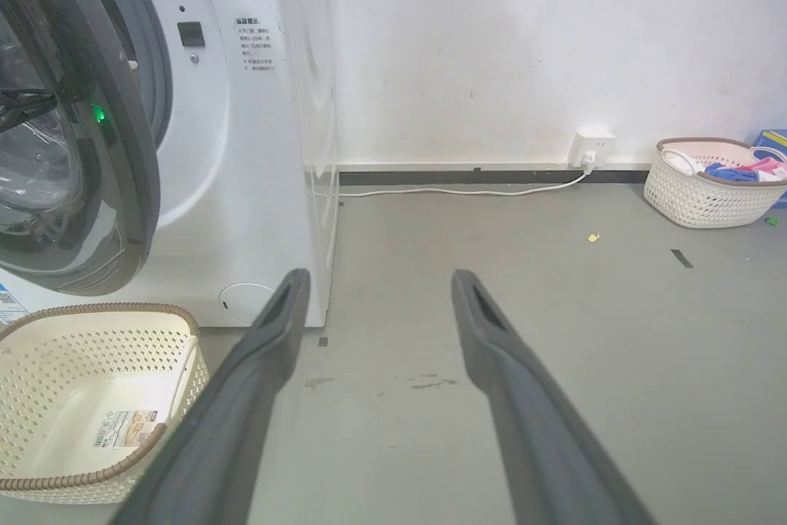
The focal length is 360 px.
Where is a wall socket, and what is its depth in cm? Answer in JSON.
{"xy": [594, 139], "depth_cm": 94.5}
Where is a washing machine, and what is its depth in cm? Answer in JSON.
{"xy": [205, 177], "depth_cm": 45.2}
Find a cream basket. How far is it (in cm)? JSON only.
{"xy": [704, 201], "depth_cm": 82.8}
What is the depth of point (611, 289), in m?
0.74
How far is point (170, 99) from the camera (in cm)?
39.7
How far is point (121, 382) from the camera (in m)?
0.58
